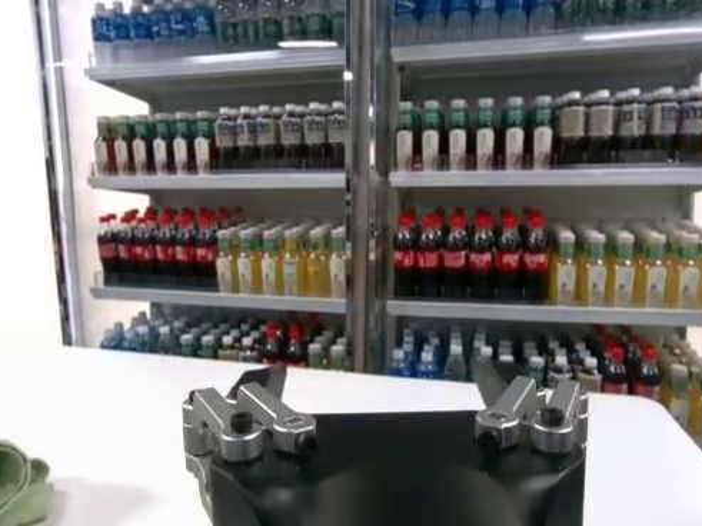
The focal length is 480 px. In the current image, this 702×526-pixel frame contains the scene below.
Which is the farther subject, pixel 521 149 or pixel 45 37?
pixel 45 37

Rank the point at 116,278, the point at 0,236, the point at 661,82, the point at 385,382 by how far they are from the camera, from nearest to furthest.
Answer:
the point at 385,382 < the point at 661,82 < the point at 116,278 < the point at 0,236

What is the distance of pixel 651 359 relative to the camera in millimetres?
1179

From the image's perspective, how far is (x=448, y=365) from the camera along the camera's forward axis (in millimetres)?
1308

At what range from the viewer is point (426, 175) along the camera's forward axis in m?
1.274

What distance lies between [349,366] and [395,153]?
605 mm

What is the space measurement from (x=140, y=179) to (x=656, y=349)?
1578mm

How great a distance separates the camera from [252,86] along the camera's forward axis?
160.0 cm

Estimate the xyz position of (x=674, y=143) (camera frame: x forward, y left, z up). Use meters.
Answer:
(1.155, -0.812, 0.300)

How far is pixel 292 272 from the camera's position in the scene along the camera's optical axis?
1.407 m

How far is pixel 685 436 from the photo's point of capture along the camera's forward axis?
1.514 feet

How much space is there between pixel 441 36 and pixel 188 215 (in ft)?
3.173

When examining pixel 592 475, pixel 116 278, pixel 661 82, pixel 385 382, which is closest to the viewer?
pixel 592 475

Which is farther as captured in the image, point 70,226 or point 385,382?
point 70,226

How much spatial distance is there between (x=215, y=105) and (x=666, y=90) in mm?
1409

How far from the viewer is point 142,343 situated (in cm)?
155.9

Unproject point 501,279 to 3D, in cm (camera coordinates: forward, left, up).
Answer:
(126.9, -40.7, -4.5)

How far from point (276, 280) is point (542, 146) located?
0.831 metres

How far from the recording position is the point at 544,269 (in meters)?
1.238

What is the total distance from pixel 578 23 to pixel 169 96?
1372 millimetres

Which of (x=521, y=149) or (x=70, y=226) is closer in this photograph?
(x=521, y=149)

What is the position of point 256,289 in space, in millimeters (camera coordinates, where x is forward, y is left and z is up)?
(1453, 285, -81)

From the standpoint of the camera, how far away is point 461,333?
4.693 feet
